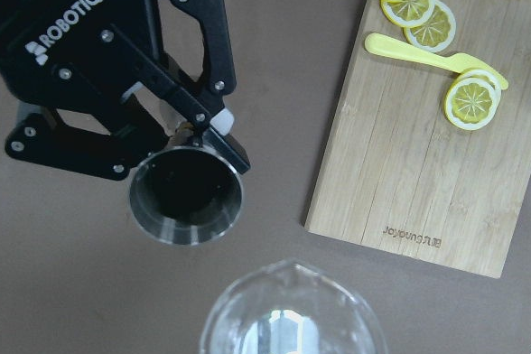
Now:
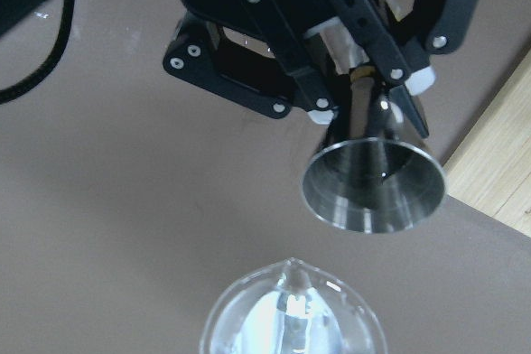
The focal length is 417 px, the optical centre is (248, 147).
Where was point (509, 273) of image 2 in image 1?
[396, 293]
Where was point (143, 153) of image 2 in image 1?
[29, 275]
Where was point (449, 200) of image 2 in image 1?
[321, 239]
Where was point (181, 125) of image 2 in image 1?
[65, 235]
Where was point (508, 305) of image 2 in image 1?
[408, 325]
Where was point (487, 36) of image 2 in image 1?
[304, 100]
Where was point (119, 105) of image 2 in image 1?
out of view
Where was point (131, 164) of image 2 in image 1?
[18, 291]
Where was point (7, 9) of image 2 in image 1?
out of view
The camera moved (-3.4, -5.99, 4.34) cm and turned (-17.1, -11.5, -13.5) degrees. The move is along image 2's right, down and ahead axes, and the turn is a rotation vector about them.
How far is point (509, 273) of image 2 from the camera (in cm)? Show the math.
Match in image 1: (396, 293)
Lens distortion: small
With the camera's turn undone = (396, 293) rotated by (17.1, 11.5, 13.5) degrees = (458, 211)
Shift in y = 211 − 273 = -62 px
Pixels from centre = 211 − 147 = 64 px
Depth = (focal length × move down − pixels from centre × move ahead) / shift = (417 × (-5.99) − 64 × 4.34) / (-62) = (-2497.83 − 277.76) / (-62) = -2775.59 / (-62) = 44.8 cm
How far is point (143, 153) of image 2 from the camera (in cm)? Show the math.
Match in image 1: (29, 275)
Lens distortion: small
With the camera's turn undone = (29, 275) rotated by (17.1, 11.5, 13.5) degrees = (124, 104)
Shift in y = 104 − 153 = -49 px
Pixels from centre = 104 − 147 = -43 px
Depth = (focal length × move down − pixels from centre × move ahead) / shift = (417 × (-5.99) − (-43) × 4.34) / (-49) = (-2497.83 − (-186.62)) / (-49) = -2311.21 / (-49) = 47.2 cm
